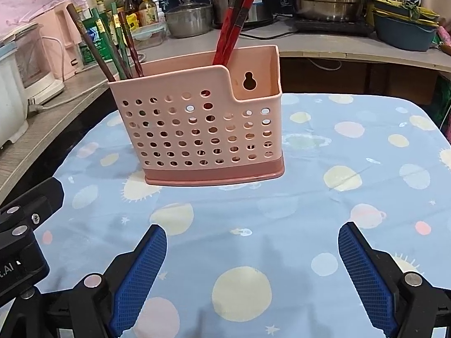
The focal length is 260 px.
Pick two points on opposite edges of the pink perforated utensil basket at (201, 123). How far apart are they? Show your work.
Real size ≈ 16.0 cm
Edge pixels: (192, 54), (208, 185)
Size in pixels = √((208 - 192)² + (185 - 54)²) = 132 px
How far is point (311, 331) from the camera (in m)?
0.170
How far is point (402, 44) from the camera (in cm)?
64.6
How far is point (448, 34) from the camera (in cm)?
77.9
